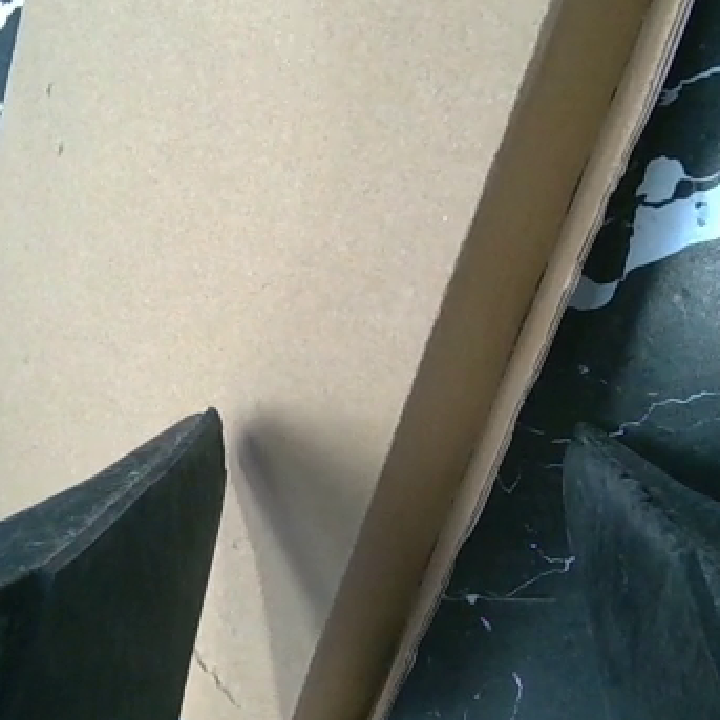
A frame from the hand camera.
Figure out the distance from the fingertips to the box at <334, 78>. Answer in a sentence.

Distance is 6.5 cm.

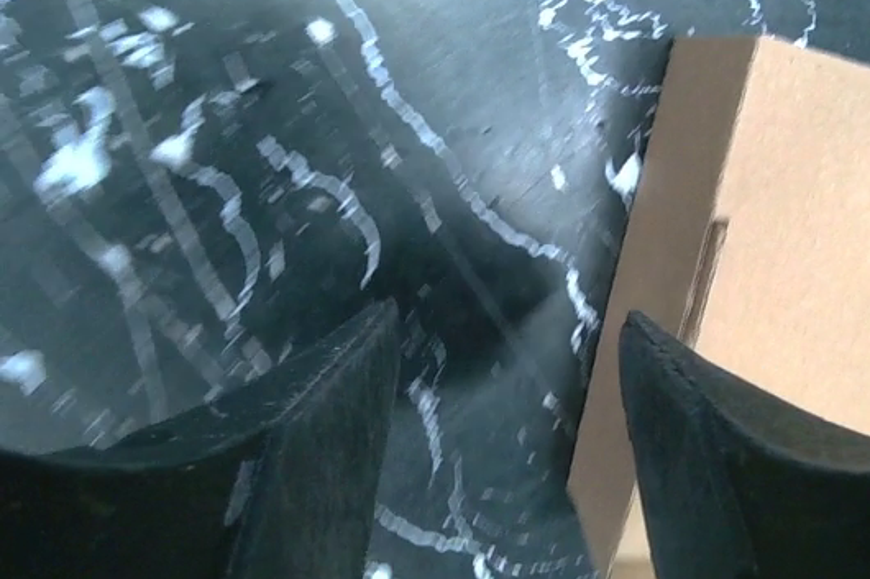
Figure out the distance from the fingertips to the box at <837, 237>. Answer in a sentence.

Distance is 8.4 cm.

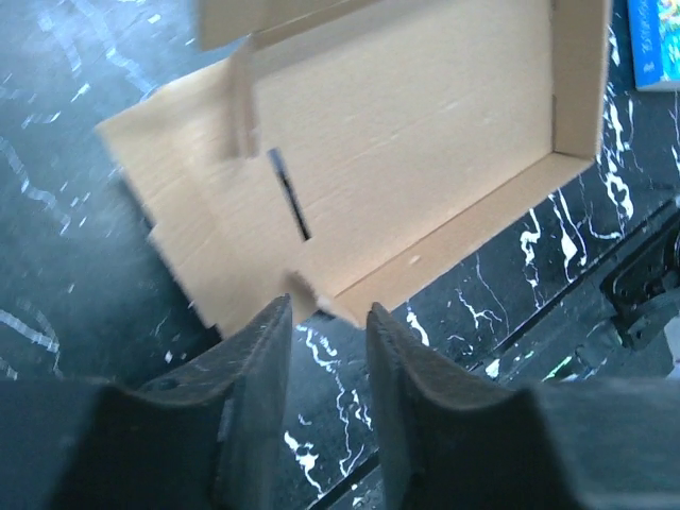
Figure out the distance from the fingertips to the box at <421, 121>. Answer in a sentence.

Distance is 12.7 cm.

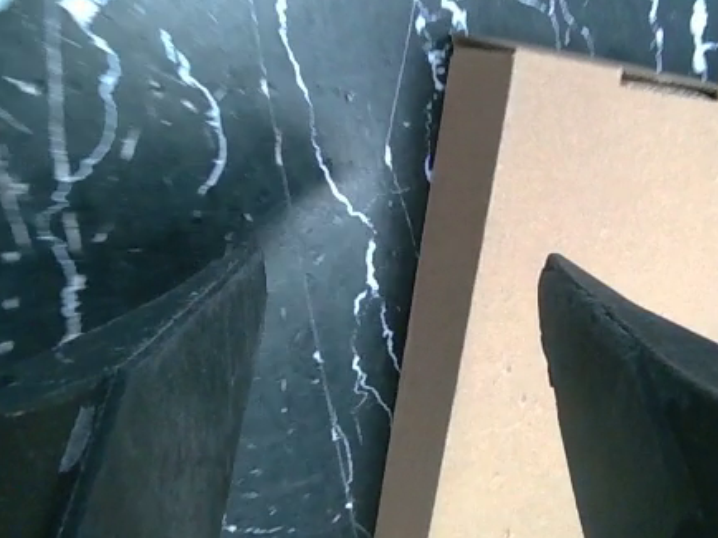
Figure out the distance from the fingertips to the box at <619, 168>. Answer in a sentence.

Distance is 8.4 cm.

